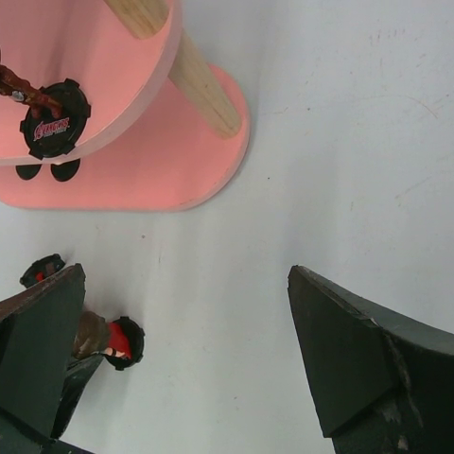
How big is the gap between the gripper tips and the wooden post at [143, 18] in centimetres? Roughly is fine. Leave out the unit.
17
